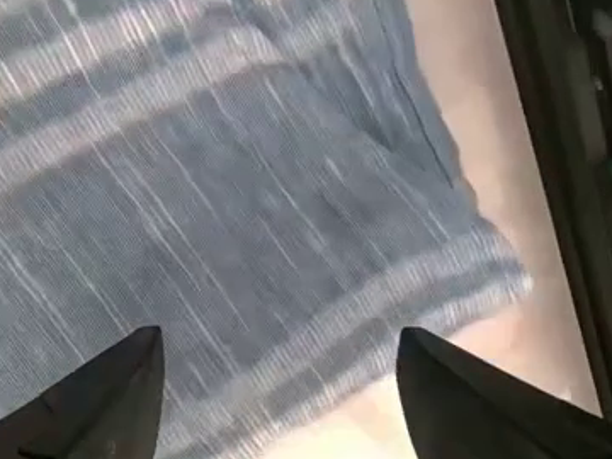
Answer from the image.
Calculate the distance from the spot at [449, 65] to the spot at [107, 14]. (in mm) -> 94 mm
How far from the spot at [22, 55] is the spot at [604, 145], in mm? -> 158 mm
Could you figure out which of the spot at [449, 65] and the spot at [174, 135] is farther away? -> The spot at [449, 65]
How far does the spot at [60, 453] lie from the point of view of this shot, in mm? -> 55 mm
